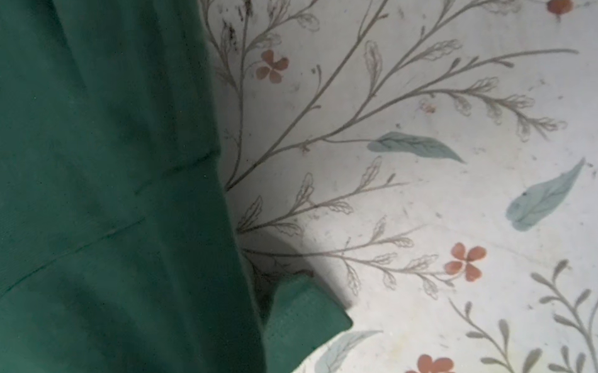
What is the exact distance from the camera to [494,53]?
0.546ft

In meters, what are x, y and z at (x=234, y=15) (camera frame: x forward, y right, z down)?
(0.164, -0.026, -0.062)

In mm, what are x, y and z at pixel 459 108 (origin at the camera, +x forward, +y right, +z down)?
(169, 58, -27)

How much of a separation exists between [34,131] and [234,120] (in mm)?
77

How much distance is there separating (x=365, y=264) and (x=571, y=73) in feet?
0.32

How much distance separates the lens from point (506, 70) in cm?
16.7

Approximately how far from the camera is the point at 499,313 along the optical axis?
0.18m

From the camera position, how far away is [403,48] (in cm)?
16.6

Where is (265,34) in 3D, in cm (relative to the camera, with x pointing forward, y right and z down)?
(16.5, -1.4, -5.5)

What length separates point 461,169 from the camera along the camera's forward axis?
17.1 cm

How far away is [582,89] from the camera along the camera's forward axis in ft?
0.55

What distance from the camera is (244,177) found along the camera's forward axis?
0.561 feet

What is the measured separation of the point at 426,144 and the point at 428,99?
0.052 ft

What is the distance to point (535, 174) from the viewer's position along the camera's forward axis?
171mm

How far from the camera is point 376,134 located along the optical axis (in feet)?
0.56

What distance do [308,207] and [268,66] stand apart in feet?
0.18

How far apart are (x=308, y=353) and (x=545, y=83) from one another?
0.426ft

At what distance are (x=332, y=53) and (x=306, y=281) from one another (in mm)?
85
